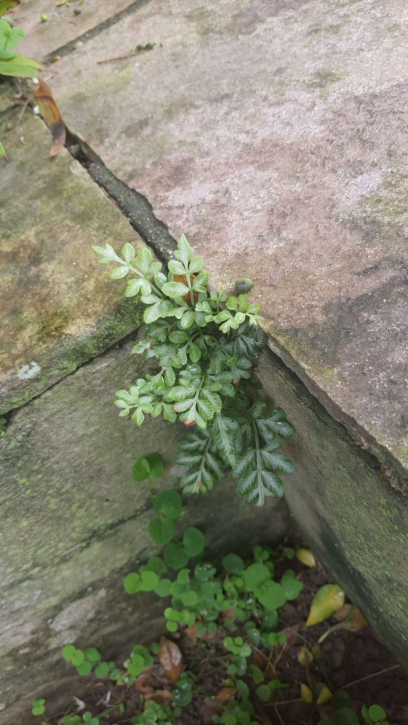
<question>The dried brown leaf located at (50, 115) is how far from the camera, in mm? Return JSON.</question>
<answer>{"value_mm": 498}</answer>
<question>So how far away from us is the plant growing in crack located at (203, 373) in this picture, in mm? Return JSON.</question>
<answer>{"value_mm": 380}</answer>
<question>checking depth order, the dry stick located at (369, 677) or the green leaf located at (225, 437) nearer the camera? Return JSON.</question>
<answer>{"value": "green leaf"}</answer>
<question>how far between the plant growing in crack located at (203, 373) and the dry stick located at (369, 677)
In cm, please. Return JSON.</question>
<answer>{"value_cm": 32.3}</answer>
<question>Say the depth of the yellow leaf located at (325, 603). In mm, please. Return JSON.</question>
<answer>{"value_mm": 550}</answer>
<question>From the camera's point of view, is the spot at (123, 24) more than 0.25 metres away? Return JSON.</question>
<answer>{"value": true}</answer>
